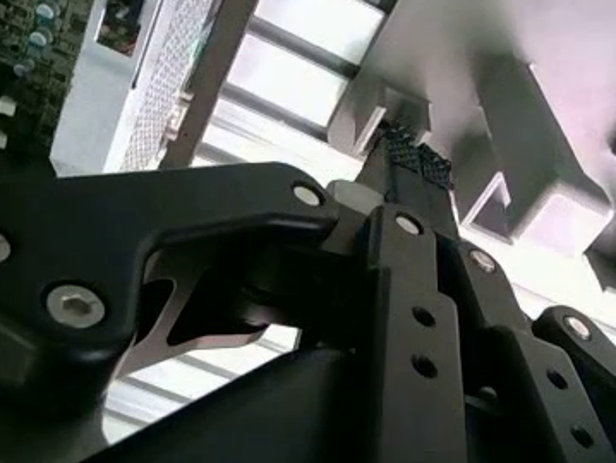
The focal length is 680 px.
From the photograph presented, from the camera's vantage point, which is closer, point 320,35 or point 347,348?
point 347,348

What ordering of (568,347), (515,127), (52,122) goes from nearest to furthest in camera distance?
(568,347), (515,127), (52,122)

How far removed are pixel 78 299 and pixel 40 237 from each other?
10 mm

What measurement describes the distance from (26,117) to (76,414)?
318 mm

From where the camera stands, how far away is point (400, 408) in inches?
2.91

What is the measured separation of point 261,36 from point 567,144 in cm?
17.1

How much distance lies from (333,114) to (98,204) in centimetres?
29.1

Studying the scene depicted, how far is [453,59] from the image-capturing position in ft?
1.130

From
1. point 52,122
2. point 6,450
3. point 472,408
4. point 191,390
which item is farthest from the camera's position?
point 191,390

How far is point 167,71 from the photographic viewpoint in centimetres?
24.8

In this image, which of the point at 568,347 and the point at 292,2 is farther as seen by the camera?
the point at 292,2

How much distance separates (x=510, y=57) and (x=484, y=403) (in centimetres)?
28.2

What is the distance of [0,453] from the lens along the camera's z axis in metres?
0.069

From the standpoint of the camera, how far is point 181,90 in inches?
13.02

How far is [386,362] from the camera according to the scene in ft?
0.264

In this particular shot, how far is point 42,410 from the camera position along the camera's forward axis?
0.239ft

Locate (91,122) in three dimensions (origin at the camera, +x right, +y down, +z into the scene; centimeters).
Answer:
(-6.2, -3.1, 19.9)

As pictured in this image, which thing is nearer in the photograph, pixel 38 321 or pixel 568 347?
pixel 38 321

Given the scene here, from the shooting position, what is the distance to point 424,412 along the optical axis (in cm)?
7.5

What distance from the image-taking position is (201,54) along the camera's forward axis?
1.121 feet

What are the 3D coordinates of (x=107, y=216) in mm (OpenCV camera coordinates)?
(-25, -2, 89)

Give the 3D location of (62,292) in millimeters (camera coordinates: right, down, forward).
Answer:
(-26, 7, 75)

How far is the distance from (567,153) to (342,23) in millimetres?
147
